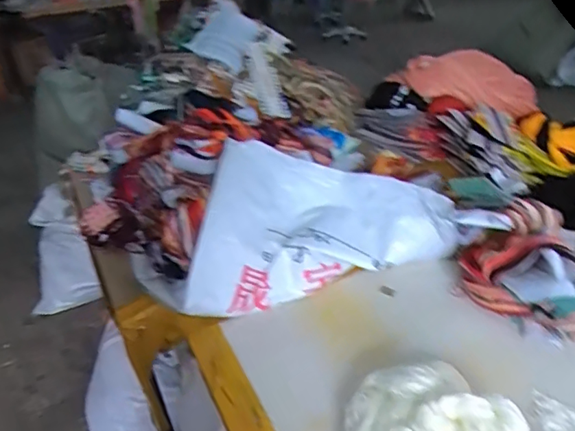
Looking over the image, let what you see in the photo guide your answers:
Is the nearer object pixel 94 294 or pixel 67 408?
pixel 67 408

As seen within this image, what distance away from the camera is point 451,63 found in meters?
1.490

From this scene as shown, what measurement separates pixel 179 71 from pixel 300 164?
100.5 cm

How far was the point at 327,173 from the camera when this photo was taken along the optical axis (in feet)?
3.468

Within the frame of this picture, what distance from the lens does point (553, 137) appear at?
122.5 cm

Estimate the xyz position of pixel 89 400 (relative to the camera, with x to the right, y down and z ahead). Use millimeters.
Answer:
(-540, 505, 1425)

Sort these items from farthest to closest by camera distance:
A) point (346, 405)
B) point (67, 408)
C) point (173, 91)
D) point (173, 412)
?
point (173, 91) > point (67, 408) > point (173, 412) > point (346, 405)

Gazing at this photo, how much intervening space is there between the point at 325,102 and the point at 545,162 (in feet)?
1.965

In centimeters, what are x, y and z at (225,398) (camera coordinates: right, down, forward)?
(-9.3, 27.5, 78.5)

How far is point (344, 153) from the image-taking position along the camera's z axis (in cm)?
137.5

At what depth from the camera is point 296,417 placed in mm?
1039

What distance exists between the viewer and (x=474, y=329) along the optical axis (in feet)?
2.990

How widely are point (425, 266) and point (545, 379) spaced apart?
270 millimetres

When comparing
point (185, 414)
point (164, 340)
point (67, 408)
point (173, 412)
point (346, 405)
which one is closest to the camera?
point (346, 405)

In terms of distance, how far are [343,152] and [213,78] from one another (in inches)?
17.12

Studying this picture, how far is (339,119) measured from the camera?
4.845 feet

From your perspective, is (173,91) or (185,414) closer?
(185,414)

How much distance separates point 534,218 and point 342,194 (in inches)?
13.83

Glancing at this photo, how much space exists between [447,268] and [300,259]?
273 mm

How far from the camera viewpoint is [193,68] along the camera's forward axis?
75.37 inches

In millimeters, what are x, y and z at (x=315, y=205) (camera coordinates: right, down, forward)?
(56, -20, 1024)

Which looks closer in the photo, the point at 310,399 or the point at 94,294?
the point at 310,399

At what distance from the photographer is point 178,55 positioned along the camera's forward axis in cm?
186.6
